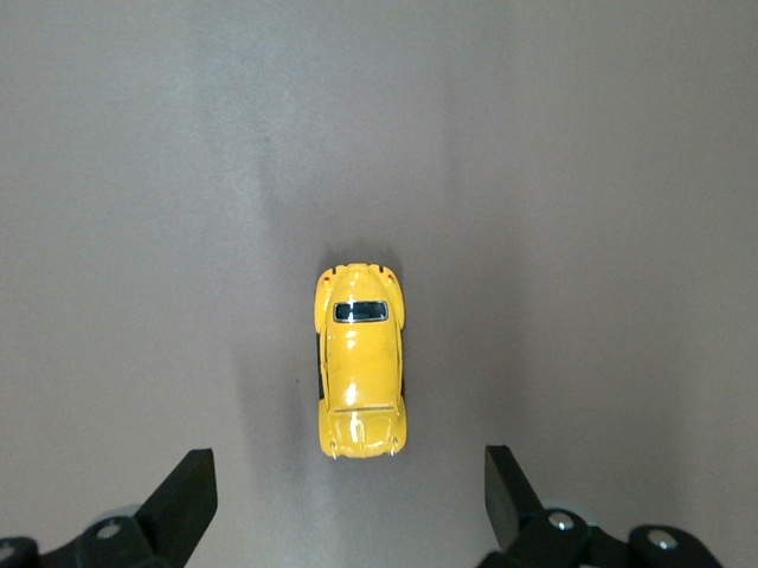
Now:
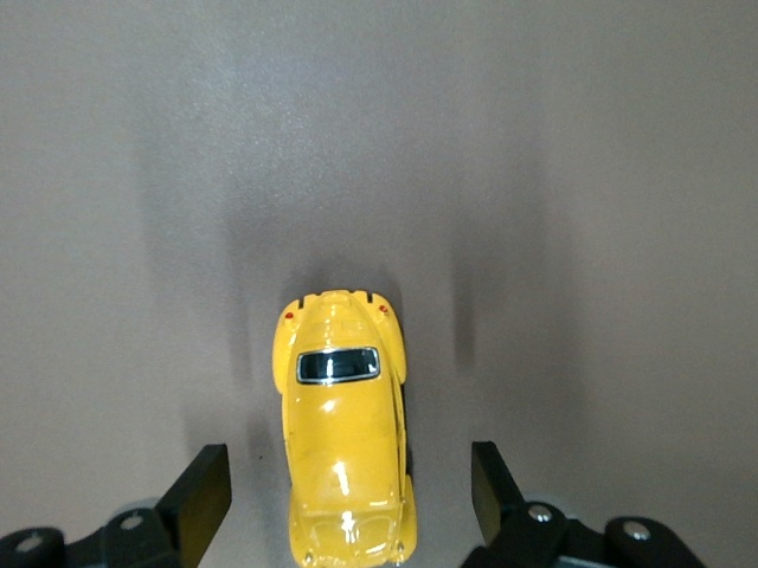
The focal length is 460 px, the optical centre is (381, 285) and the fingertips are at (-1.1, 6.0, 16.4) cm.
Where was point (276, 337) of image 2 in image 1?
[317, 292]
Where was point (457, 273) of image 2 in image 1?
[442, 255]
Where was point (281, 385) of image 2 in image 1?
[320, 323]
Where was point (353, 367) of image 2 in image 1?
[369, 313]
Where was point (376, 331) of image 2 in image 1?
[385, 291]
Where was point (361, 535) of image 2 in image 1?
[367, 432]
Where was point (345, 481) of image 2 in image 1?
[361, 389]
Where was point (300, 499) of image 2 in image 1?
[329, 402]
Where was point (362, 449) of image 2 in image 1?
[374, 366]
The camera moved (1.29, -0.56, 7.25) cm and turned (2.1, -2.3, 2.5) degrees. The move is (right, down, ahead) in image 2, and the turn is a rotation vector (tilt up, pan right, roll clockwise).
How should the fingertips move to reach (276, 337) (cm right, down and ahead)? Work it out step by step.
Match in image 1: (317, 292)
Lens distortion: small
Without the rotation = (317, 292) rotated by (-2.1, 2.3, -2.5) degrees = (336, 311)
Parallax in x = 336 - 276 = 60 px
Pixels from centre = 336 - 381 = -45 px
Depth = (focal length · move right - pixels from centre · move ahead) / parallax = (460 · 1.29 - (-45) · 7.25) / 60 = (593.4 - (-326.25)) / 60 = 919.65 / 60 = 15.3 cm
Right of the camera = (x - centre x) · depth / focal length = (276 - 381) · 15.3 / 460 = -3.5 cm
Down from the camera = (y - centre y) · depth / focal length = (337 - 285) · 15.3 / 460 = 1.7 cm
From the fingertips = (right, down, depth) - fingertips = (-3.5, 1.7, 15.3) - (-1.1, 6.0, 16.4) = (-2.4, -4.3, -1.1) cm
Between the fingers? no
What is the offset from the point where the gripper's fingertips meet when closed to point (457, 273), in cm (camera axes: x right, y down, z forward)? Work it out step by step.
Match in image 1: (442, 255)
Lens distortion: small
Without the rotation = (442, 255) rotated by (-2.1, 2.3, -2.5) degrees = (460, 269)
Parallax in y = 269 - 273 = -4 px, too small to triangulate
Depth ≈ 18.0 cm
Right of the camera = (x - centre x) · depth / focal length = (457 - 381) · 18.0 / 460 = 3.0 cm
Down from the camera = (y - centre y) · depth / focal length = (273 - 285) · 18.0 / 460 = -0.5 cm
From the fingertips = (right, down, depth) - fingertips = (3.0, -0.5, 18.0) - (-1.1, 6.0, 16.4) = (4.1, -6.5, 1.6) cm
Between the fingers? no
